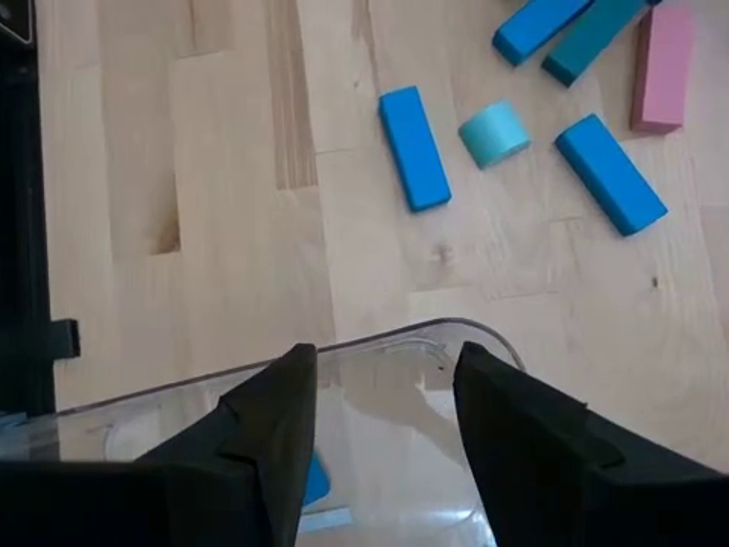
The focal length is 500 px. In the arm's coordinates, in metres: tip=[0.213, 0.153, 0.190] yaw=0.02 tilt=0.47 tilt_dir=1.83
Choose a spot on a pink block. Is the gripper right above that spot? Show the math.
Pink block: at (667, 29)
Spot straight below the gripper: (402, 335)
Gap right in the picture ≈ 0.164 m
Gap up in the picture ≈ 0.189 m
Picture right, in the arm's axes = (cos(yaw), sin(yaw)) = (cos(0.02), sin(0.02)) = (1.000, 0.020)
Picture up, in the arm's axes = (-sin(yaw), cos(yaw)) = (-0.020, 1.000)
Move = gap right × picture right + gap up × picture up = 0.164 × (1.000, 0.020) + 0.189 × (-0.020, 1.000) = (0.160, 0.192) m
Goal = tip + move = (0.213, 0.153) + (0.160, 0.192) = (0.373, 0.345) m
Distance to move = √(0.160² + 0.192²) = 0.250 m
Lined up (within 0.02 m)? 0.250 ≥ 0.02, so no
